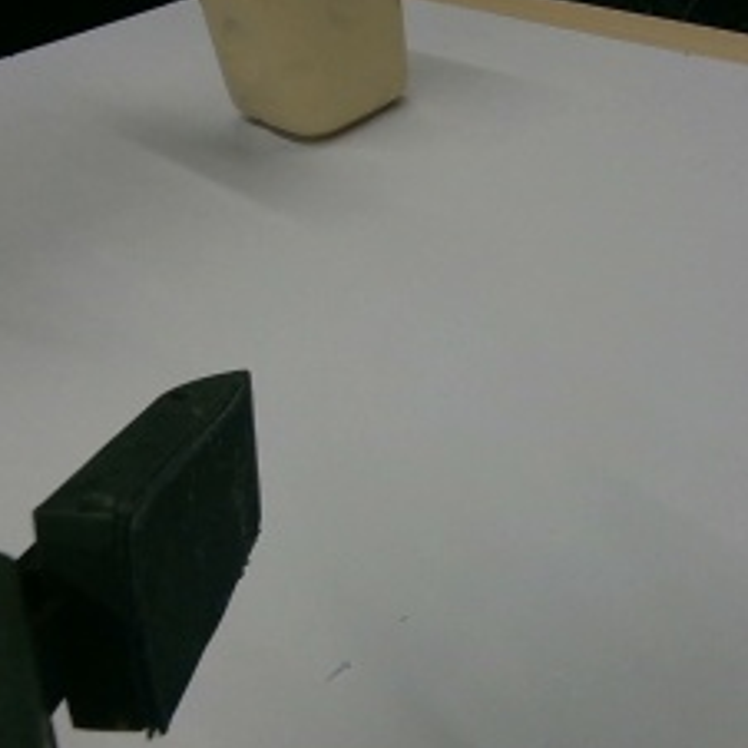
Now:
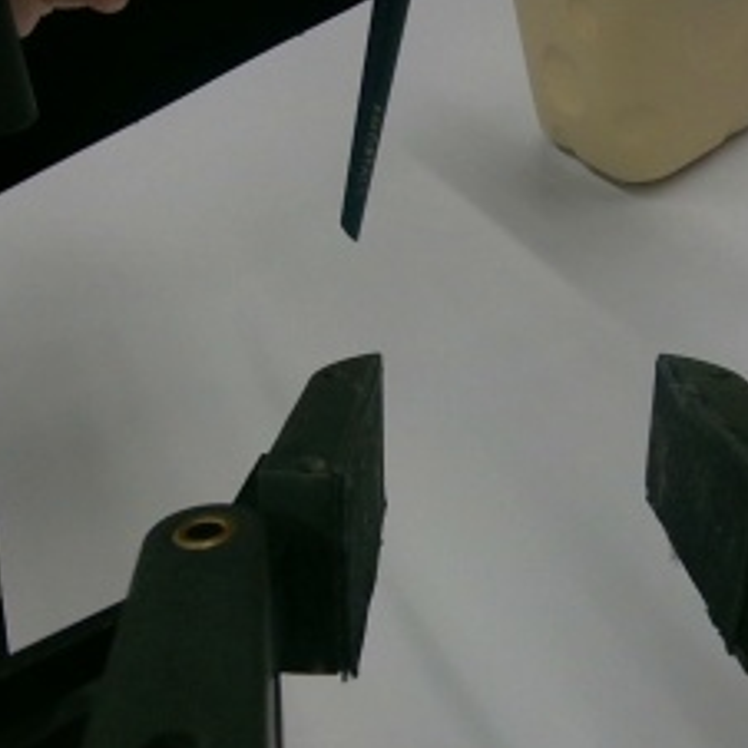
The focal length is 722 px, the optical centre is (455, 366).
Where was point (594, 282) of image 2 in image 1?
[277, 200]
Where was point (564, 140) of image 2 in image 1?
[252, 110]
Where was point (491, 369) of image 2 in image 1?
[187, 260]
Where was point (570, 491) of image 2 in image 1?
[252, 324]
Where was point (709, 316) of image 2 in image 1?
[366, 210]
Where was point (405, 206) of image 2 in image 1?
[112, 167]
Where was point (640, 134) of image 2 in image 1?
[306, 87]
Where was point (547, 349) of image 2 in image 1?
[236, 242]
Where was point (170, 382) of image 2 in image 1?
out of view
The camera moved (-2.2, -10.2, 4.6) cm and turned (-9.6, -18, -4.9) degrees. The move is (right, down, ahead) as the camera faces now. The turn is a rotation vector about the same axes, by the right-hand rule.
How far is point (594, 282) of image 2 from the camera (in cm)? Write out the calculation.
In image 1: (277, 200)
Lens distortion: small
Corrected for the turn = (277, 200) rotated by (9.6, 18, 4.9) degrees = (525, 66)
Shift in y = 66 − 282 = -216 px
Pixels from centre = 66 − 366 = -300 px
Depth = (focal length × move down − pixels from centre × move ahead) / shift = (722 × (-10.2) − (-300) × 4.6) / (-216) = (-7364.4 − (-1380)) / (-216) = -5984.4 / (-216) = 27.7 cm
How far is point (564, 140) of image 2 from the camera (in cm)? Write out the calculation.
In image 1: (252, 110)
Lens distortion: small
Corrected for the turn = (252, 110) rotated by (9.6, 18, 4.9) degrees = (506, -33)
Shift in y = -33 − 140 = -173 px
Pixels from centre = -33 − 366 = -399 px
Depth = (focal length × move down − pixels from centre × move ahead) / shift = (722 × (-10.2) − (-399) × 4.6) / (-173) = (-7364.4 − (-1835.4)) / (-173) = -5529 / (-173) = 32.0 cm
